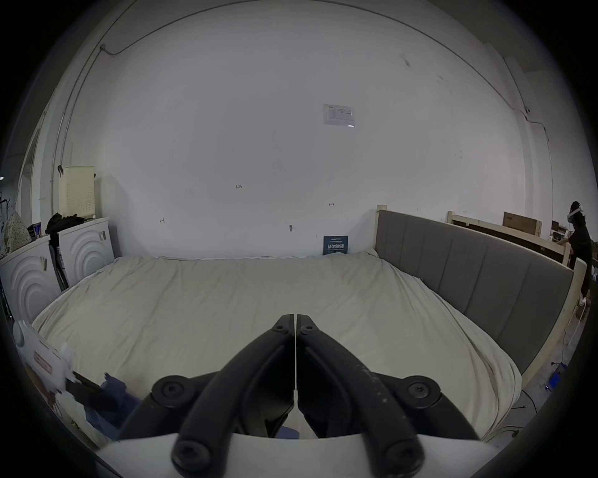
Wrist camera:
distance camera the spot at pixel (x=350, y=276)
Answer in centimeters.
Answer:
The camera is 80.9 centimeters from the spot at pixel (x=350, y=276).
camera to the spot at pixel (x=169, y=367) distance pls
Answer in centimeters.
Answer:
Estimated at 28.7 centimeters.
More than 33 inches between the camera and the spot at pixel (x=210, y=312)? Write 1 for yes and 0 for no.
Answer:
0
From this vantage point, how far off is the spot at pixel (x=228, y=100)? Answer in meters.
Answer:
Its depth is about 0.905 meters.
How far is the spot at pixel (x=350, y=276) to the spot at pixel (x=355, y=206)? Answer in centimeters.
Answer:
About 56.3 centimeters, straight-line.
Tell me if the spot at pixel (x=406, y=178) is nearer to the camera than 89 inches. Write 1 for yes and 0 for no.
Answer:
1
